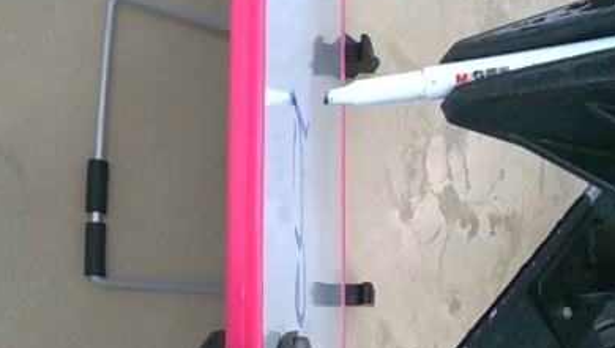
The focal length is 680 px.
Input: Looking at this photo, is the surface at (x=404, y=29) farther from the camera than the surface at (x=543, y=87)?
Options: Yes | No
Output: Yes
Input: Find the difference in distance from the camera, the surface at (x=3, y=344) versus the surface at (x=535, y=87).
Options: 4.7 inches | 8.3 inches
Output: 4.7 inches
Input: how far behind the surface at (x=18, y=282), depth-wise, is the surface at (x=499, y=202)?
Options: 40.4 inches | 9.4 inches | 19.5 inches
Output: 9.4 inches
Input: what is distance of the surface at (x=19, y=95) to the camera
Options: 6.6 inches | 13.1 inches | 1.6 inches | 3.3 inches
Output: 13.1 inches
